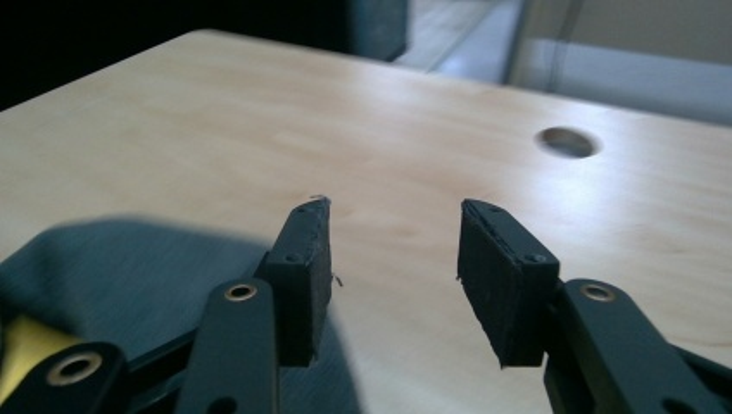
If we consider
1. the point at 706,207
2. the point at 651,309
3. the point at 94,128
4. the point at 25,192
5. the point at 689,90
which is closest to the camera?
the point at 651,309

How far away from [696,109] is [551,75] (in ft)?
1.489

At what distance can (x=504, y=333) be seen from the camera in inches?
3.02

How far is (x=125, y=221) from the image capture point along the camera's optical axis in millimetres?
277

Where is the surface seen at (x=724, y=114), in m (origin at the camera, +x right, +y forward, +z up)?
(1.069, 1.112, 0.274)

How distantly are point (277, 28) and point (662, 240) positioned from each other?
1.031 m

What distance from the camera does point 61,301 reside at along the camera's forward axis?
230 mm

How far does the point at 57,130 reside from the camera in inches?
15.17

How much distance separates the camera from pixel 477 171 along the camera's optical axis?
310 millimetres

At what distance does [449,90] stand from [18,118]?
0.472m

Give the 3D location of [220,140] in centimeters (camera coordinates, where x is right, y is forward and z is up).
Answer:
(-13.9, 36.0, 6.3)

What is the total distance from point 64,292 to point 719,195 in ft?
1.503

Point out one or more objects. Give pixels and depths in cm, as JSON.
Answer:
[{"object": "table", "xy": [565, 142], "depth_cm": 33.6}, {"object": "grey cloth", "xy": [130, 276], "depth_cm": 24.0}]

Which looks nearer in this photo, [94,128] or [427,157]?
[427,157]

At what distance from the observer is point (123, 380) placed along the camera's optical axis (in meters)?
0.056

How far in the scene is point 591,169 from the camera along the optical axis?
0.307m

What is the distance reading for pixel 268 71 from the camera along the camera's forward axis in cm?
47.0

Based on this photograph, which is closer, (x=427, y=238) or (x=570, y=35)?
(x=427, y=238)
